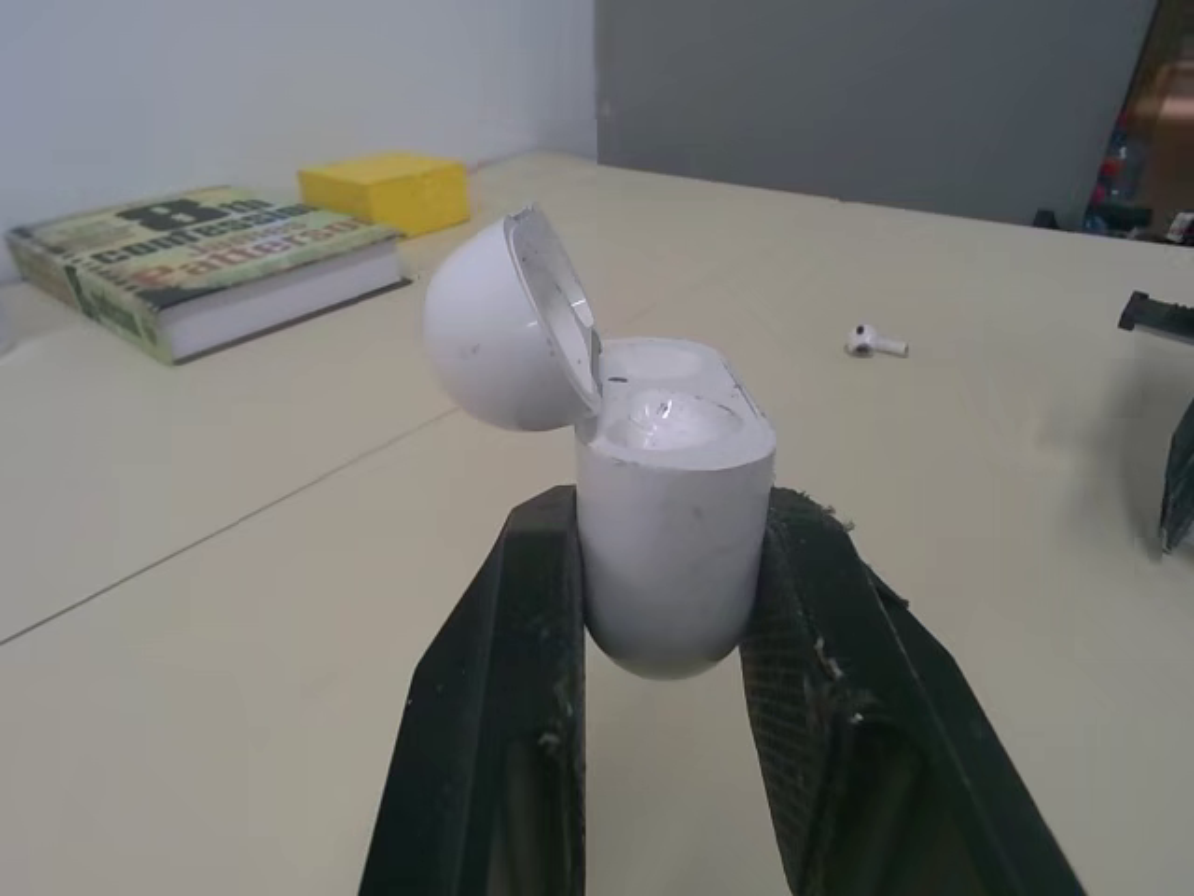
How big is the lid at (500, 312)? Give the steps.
Actual size ≈ 2.0 cm
Edge pixels: (467, 241), (554, 427)
Apparent size = √((554 - 467)² + (427 - 241)²) = 205 px
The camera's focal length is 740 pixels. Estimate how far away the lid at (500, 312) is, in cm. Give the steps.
Depth = focal length · actual size / apparent size = 740 · 2.0 / 205 = 7.2 cm
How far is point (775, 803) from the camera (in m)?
0.073
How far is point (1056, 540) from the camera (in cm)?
25.3
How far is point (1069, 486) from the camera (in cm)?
28.0
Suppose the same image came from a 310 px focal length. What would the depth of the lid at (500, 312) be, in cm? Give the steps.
Depth = focal length · actual size / apparent size = 310 · 2.0 / 205 = 3.0 cm
